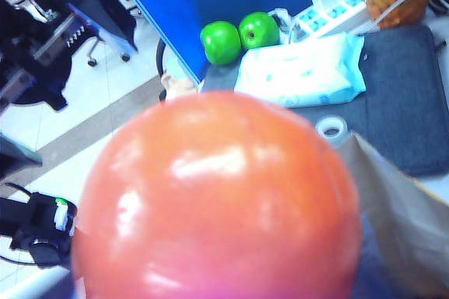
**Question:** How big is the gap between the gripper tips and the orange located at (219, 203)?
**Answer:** 0.037 meters, roughly.

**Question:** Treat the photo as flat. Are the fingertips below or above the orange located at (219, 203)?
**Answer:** The fingertips appear below the orange located at (219, 203) in the photo.

